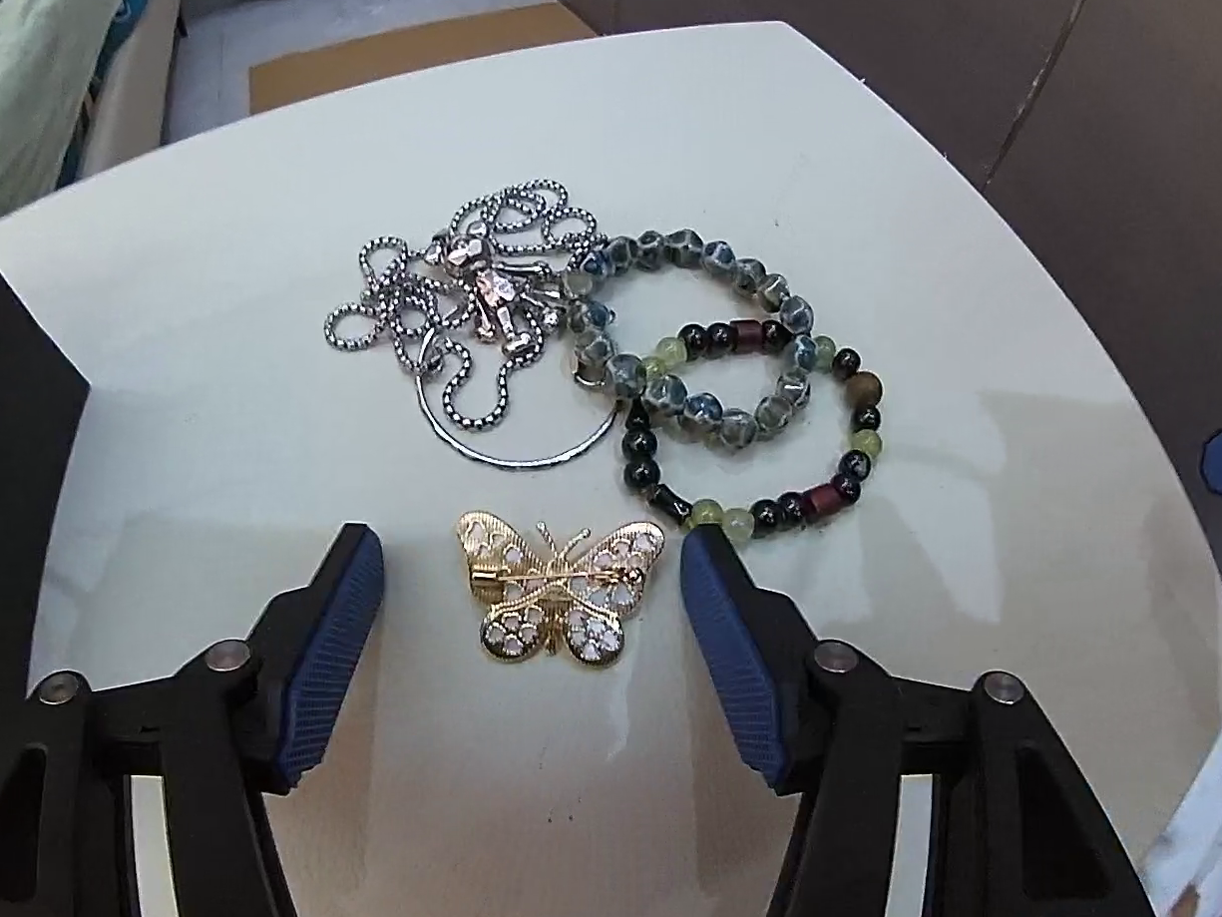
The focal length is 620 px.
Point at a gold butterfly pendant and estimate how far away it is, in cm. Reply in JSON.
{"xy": [570, 598], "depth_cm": 11.8}
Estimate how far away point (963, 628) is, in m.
0.109
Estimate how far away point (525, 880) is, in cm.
8.6
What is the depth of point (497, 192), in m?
0.180
